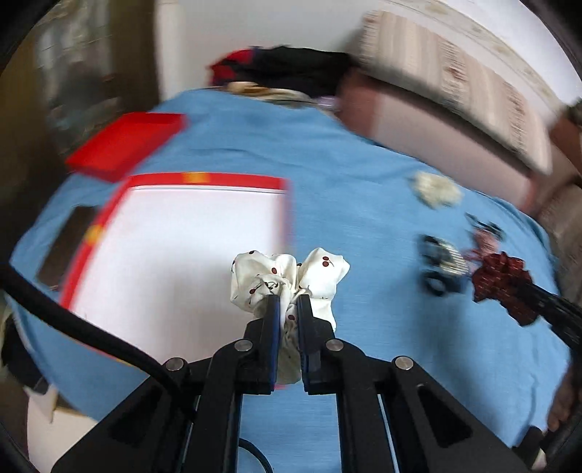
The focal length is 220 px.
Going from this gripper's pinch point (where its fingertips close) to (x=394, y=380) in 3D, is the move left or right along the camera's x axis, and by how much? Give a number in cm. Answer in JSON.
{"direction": "right", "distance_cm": 3.5}

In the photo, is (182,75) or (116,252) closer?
(116,252)

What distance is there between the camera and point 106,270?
215 millimetres

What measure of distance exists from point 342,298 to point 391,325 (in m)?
0.070

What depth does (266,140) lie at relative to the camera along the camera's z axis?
1.403ft

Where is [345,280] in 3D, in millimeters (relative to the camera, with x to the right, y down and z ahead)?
(68, 44, 263)

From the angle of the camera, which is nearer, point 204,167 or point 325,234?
point 325,234

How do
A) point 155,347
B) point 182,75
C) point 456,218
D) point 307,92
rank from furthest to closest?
point 182,75, point 307,92, point 456,218, point 155,347

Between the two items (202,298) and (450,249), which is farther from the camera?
(450,249)

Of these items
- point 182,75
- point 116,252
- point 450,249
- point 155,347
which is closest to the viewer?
point 155,347

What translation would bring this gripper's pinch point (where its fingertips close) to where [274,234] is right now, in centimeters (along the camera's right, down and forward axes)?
(-1.8, -4.7, 15.1)

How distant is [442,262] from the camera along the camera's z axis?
0.945 ft

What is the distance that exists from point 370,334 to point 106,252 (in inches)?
13.87

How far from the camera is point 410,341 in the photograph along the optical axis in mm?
221

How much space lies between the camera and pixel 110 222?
255 millimetres

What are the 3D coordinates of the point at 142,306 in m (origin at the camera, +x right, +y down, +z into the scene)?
(-0.161, 0.069, 0.201)

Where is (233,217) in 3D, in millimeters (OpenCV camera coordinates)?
(-74, -36, 291)

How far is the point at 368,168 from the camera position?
1.388ft

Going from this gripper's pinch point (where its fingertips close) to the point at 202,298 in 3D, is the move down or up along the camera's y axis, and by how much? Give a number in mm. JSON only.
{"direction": "down", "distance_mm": 23}

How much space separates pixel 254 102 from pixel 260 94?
0.193 ft

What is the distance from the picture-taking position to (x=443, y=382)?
18.6 centimetres

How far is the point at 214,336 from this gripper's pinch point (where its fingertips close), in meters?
0.115

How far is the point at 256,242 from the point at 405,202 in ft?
0.937

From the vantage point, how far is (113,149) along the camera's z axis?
377mm

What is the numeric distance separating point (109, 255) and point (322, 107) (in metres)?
0.622

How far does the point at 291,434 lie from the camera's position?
0.151 m

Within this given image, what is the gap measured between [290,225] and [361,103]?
0.458 m
